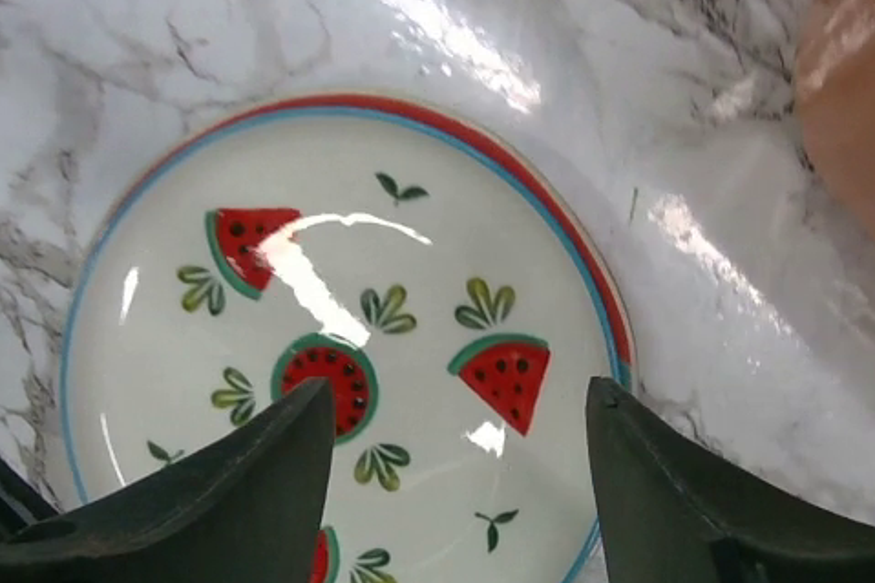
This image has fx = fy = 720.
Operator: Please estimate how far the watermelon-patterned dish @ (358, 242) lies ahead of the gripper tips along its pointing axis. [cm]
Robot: 10.1
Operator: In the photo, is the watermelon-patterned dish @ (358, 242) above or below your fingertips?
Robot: above
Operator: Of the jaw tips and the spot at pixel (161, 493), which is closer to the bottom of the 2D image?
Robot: the spot at pixel (161, 493)
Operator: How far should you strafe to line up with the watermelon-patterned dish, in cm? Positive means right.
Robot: -3.9
